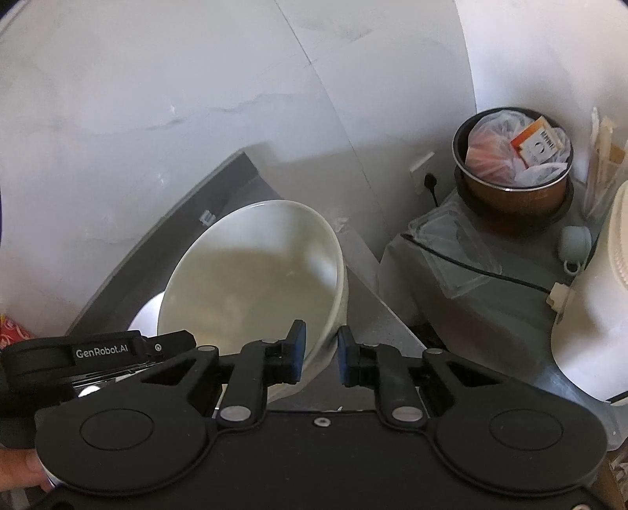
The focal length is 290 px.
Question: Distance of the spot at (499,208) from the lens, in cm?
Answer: around 41.1 cm

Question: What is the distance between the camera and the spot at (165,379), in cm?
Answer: around 7.1 cm

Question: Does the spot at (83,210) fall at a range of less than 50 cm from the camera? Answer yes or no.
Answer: yes

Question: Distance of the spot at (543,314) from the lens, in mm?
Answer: around 349 mm

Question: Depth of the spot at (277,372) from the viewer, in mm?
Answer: around 93 mm

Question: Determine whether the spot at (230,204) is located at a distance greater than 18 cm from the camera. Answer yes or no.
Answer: yes

